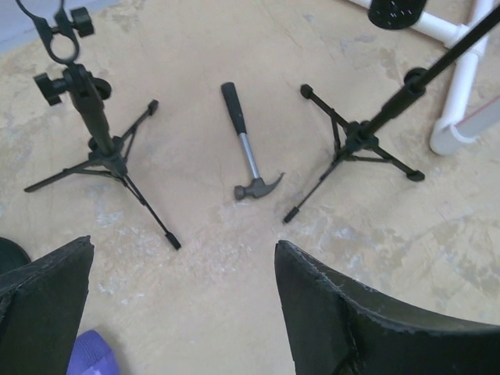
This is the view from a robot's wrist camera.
If the camera faces along -z, as in OpenGL, which would have the larger z coordinate, the microphone at (388,19) or the hammer at (258,189)?
=> The microphone
If we want the hammer at (258,189) and the microphone at (388,19) less likely to touch, which way should the hammer at (258,189) be nudged sideways in the picture, right or left?
=> Left
After a horizontal mirror of the image, is the hammer at (258,189) found to the right or left of the microphone at (388,19)?
=> Right
Reading the image from its top edge downward, does the microphone at (388,19) come after the hammer at (258,189)?
=> No
